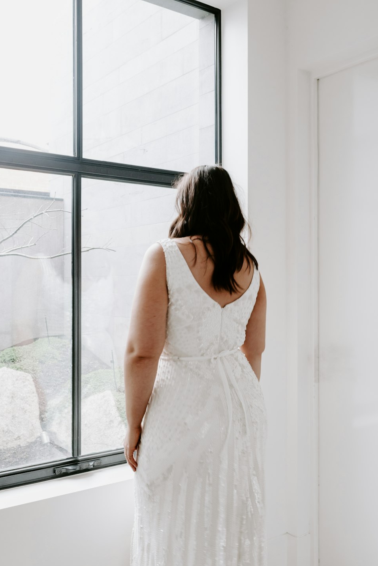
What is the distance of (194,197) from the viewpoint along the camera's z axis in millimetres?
1497

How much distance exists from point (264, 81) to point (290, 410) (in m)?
1.43

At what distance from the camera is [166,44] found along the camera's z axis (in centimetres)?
213

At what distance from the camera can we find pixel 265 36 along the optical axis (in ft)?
7.12

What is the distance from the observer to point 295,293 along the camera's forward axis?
219 centimetres

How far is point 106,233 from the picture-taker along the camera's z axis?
1964mm

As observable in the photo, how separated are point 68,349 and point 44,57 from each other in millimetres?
1056

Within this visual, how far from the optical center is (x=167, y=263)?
1.42 m

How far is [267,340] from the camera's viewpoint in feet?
7.12

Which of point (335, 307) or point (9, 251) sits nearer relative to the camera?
point (9, 251)

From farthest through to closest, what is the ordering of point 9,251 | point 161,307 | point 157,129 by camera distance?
1. point 157,129
2. point 9,251
3. point 161,307

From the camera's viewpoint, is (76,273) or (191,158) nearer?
(76,273)

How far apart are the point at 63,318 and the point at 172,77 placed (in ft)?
3.65

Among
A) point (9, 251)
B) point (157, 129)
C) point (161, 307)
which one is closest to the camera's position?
point (161, 307)

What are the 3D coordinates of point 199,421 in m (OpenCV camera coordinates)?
(0.03, 0.39, 1.42)

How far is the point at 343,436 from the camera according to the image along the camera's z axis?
211 centimetres

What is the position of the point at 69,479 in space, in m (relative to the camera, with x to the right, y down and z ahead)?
(-0.43, 0.71, 1.83)

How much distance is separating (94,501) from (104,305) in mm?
702

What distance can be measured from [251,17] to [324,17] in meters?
0.30

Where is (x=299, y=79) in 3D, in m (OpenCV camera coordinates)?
(0.48, -0.88, 2.19)

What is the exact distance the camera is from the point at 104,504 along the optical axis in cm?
180

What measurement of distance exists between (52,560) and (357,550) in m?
1.19
